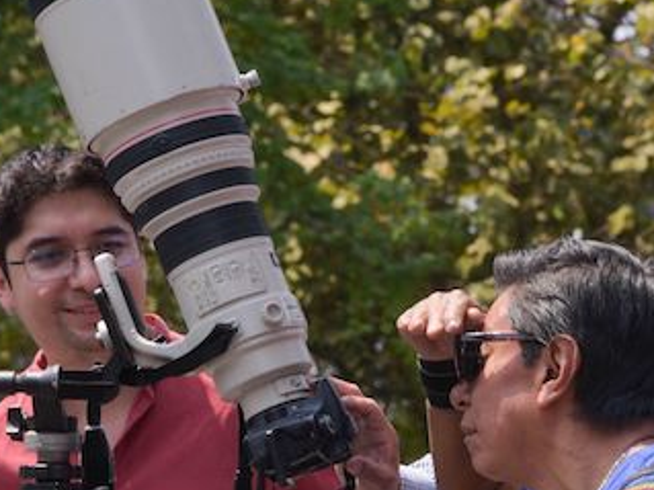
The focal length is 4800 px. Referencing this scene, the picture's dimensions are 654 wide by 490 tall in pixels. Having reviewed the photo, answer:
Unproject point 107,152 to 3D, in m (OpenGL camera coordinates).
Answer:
(-0.30, 0.13, -6.57)

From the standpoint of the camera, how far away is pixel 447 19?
30.4 m

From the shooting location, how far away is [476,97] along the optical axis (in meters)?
27.6

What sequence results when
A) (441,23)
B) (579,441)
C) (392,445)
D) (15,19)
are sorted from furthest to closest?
(441,23) → (15,19) → (392,445) → (579,441)

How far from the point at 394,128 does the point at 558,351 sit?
24.2 meters

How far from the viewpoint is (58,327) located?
24.1 ft

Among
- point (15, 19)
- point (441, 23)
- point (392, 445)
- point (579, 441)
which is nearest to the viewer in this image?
point (579, 441)

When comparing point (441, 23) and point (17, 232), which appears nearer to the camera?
point (17, 232)

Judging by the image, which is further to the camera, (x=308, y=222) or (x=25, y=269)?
(x=308, y=222)

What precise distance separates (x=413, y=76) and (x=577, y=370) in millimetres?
24100

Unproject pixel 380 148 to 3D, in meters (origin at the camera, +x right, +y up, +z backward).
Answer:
(0.33, 0.60, -29.77)

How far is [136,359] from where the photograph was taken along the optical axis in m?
6.56

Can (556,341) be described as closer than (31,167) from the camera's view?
Yes

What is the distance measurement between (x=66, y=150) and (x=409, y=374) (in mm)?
22100

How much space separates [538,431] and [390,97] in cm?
2333

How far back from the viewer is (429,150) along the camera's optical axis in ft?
92.6

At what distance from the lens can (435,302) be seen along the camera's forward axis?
256 inches

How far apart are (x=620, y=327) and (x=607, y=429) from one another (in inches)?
5.7

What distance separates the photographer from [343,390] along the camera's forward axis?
686 centimetres

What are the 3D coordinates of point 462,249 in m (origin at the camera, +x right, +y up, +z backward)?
(0.81, -0.02, -28.82)

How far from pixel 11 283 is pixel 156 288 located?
20045 millimetres

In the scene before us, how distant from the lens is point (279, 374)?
254 inches

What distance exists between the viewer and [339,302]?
28.5 metres
